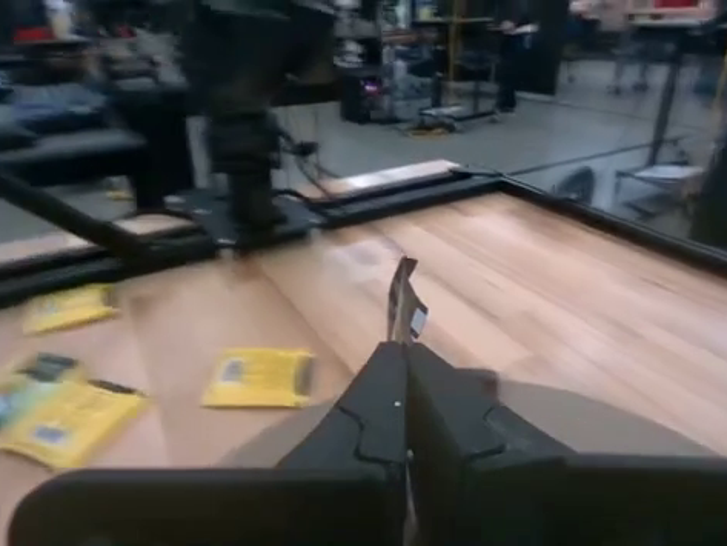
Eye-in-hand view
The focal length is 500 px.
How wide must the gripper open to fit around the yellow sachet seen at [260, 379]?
Approx. 0.074 m.

